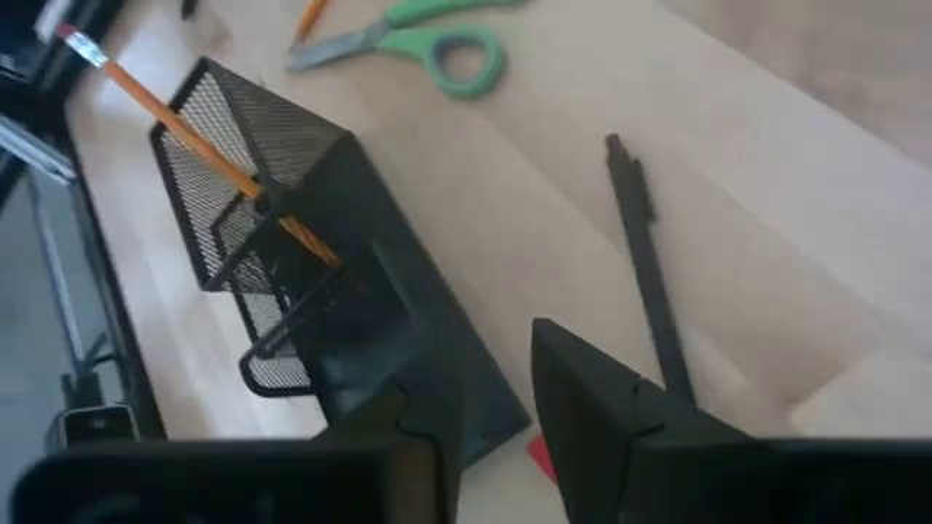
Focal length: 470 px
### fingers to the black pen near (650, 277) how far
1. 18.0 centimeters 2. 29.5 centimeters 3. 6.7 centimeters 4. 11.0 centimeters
4

